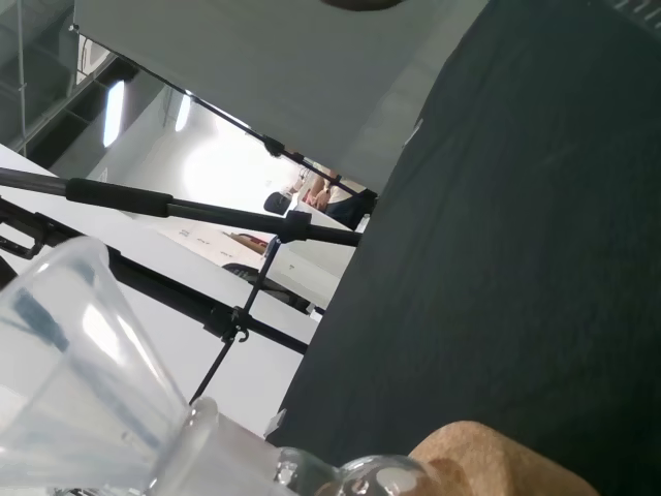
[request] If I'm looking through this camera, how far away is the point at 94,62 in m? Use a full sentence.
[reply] Measured from the camera, the point at 94,62 is 5.31 metres away.
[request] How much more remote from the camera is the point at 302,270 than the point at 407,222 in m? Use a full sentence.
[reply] How much farther the point at 302,270 is than the point at 407,222 from the camera: 1.72 metres.
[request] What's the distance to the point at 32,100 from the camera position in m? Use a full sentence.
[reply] From the look of it, the point at 32,100 is 4.96 metres from the camera.
